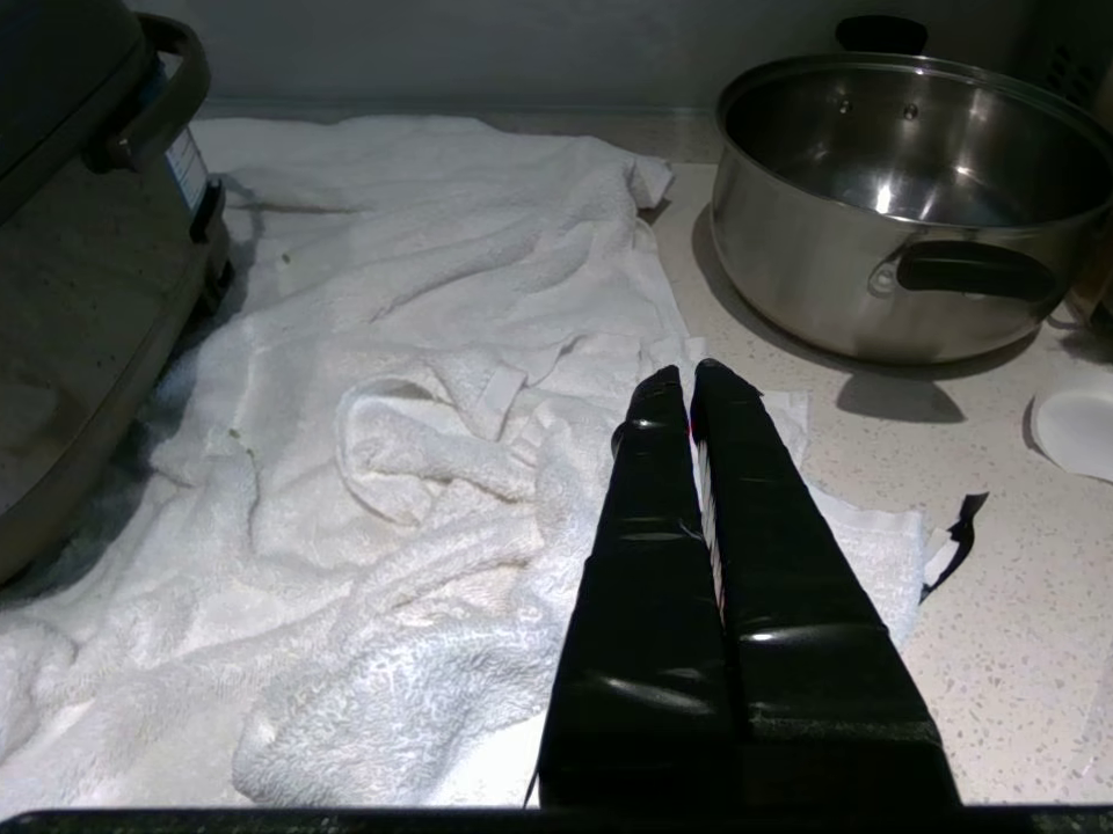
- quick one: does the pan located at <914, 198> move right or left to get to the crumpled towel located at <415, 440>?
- left
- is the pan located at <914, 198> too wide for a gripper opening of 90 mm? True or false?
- true
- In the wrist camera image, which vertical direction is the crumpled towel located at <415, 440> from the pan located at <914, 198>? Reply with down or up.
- down
